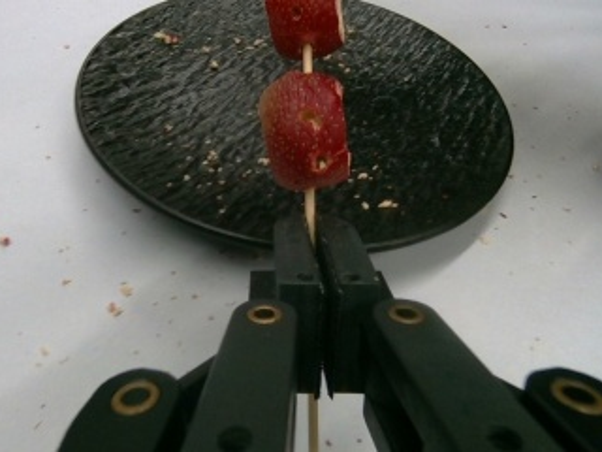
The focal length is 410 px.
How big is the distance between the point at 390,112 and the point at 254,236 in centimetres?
11.9

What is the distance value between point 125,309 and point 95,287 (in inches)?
0.60

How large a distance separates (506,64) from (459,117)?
0.363 feet

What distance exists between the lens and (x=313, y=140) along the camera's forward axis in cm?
9.5

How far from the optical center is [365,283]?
7.8cm

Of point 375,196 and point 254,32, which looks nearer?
point 375,196

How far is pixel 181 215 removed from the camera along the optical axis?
0.139 metres

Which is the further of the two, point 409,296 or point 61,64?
point 61,64

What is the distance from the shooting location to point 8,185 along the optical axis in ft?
0.541

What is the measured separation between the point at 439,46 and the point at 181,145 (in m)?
0.167

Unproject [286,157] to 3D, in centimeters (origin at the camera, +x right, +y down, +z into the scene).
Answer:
(-0.4, -1.6, 9.7)

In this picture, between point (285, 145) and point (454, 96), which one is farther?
point (454, 96)

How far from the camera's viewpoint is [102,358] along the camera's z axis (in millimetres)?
128

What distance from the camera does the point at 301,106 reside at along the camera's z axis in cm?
9.5

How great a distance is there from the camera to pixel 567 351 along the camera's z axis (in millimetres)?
157

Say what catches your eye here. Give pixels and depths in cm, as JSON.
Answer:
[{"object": "thin wooden skewer", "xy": [307, 215], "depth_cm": 10.7}, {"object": "dark textured plate", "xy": [155, 123], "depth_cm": 18.1}]

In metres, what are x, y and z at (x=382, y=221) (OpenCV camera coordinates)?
(0.031, -0.002, 0.158)

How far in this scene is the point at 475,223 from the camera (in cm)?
19.1
